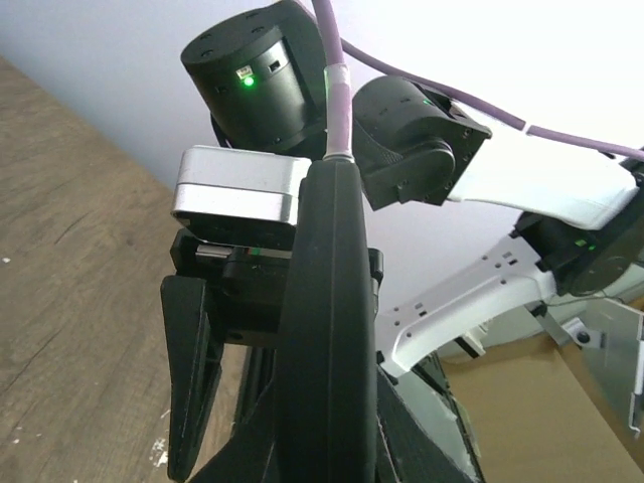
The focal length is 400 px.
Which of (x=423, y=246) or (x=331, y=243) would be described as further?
(x=423, y=246)

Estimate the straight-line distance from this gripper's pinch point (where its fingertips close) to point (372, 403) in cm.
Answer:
3.4

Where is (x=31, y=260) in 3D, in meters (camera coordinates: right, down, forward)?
(-0.275, 0.014, 0.364)

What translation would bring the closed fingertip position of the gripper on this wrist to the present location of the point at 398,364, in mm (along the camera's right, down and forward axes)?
(78, 94, 328)

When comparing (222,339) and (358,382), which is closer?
(358,382)

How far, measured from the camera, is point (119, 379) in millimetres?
355

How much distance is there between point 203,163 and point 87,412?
0.289 m

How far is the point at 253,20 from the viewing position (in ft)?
0.644

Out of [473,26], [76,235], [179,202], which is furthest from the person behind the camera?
[473,26]

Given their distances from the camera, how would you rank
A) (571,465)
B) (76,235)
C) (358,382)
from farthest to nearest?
(571,465), (76,235), (358,382)

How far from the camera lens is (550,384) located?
10.078ft

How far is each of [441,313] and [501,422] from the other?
3205 millimetres

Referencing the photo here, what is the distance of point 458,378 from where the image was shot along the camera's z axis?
11.566 feet

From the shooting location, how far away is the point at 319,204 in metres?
0.087

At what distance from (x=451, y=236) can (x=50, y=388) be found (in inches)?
25.78

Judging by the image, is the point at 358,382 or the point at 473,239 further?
the point at 473,239

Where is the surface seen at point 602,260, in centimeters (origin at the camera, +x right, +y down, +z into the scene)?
(24.7, 1.4, 34.9)

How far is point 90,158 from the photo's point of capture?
522mm

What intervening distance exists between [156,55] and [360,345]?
644mm

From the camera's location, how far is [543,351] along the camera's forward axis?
10.883ft

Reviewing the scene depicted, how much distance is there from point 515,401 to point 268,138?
3.537 metres

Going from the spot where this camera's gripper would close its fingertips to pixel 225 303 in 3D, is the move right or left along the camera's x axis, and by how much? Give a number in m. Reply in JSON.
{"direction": "left", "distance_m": 0.050}

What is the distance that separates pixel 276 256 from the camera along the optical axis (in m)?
0.182

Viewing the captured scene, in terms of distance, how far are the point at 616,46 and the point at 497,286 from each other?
478 millimetres

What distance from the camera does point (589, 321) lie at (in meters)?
0.808

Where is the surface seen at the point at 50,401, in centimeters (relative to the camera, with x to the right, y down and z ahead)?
(-21.3, 12.1, 30.1)

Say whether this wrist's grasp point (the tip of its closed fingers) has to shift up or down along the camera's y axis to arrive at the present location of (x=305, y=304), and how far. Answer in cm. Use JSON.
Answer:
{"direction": "up", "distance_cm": 2.4}
